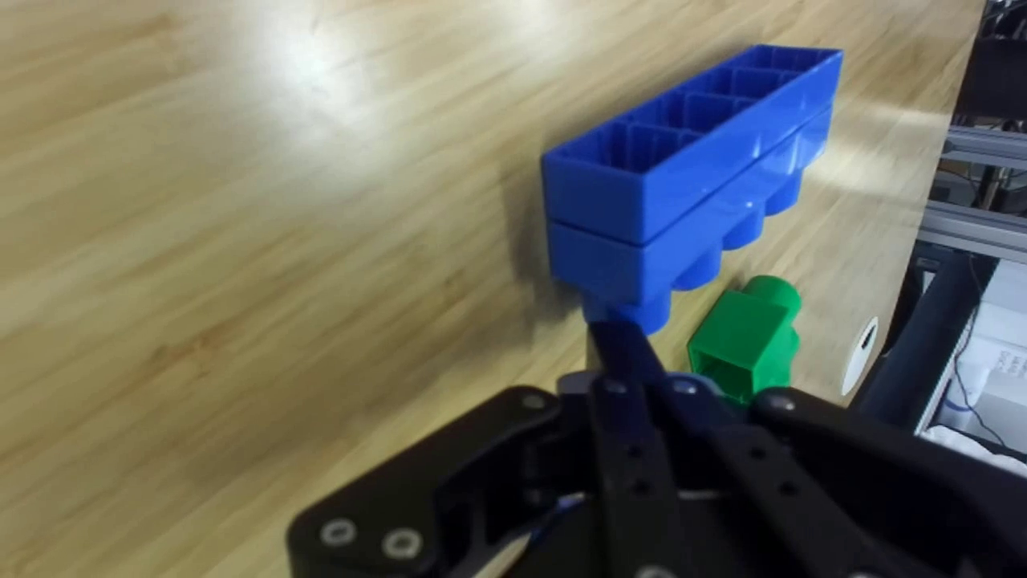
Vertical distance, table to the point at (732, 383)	2 cm
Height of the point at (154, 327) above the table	0 cm
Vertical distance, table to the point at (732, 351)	2 cm
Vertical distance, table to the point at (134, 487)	0 cm
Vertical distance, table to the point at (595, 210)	2 cm
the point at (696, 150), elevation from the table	3 cm
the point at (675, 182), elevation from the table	3 cm
